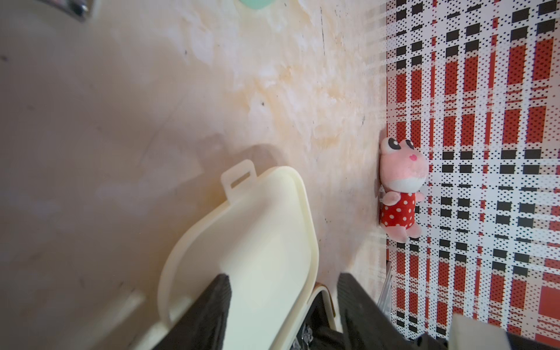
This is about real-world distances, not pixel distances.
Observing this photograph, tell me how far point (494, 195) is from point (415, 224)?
19.9 cm

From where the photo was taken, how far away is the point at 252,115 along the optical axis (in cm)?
12.6

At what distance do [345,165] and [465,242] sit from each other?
475mm

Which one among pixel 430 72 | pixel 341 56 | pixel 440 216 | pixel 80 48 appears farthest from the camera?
pixel 440 216

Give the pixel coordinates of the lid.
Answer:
(266, 230)

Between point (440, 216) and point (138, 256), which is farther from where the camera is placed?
point (440, 216)

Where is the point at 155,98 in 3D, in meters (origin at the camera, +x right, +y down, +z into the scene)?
(-0.053, -0.029, 0.081)

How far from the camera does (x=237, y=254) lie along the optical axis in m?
0.116

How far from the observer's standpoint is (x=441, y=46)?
1.503ft

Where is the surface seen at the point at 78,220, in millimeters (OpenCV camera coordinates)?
(-68, 15, 65)

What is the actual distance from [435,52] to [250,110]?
565 millimetres

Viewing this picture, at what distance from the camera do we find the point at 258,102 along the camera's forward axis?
5.11 inches

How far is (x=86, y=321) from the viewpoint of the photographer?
0.067 metres

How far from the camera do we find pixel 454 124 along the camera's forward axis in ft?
1.532

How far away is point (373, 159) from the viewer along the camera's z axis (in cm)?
38.9

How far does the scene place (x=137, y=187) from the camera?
0.255 feet

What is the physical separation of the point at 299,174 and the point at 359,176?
7.11 inches

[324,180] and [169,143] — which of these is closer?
[169,143]
